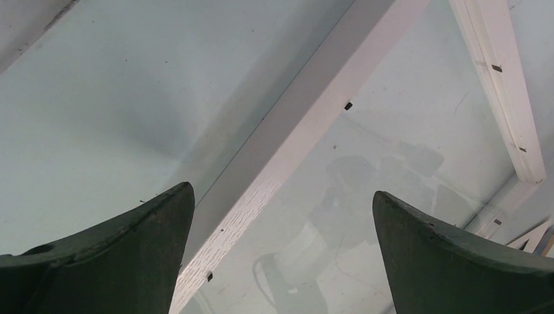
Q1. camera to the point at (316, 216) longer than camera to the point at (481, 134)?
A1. no

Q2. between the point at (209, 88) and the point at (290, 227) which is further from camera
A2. the point at (290, 227)

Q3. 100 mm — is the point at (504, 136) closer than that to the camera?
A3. no

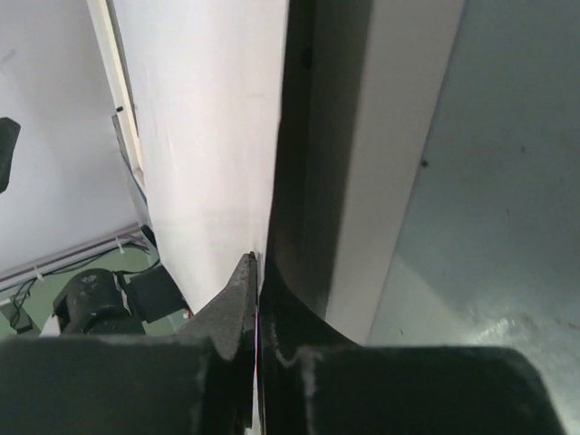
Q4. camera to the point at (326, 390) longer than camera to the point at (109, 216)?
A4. no

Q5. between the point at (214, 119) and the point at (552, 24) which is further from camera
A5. the point at (214, 119)

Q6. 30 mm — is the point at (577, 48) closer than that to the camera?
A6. no

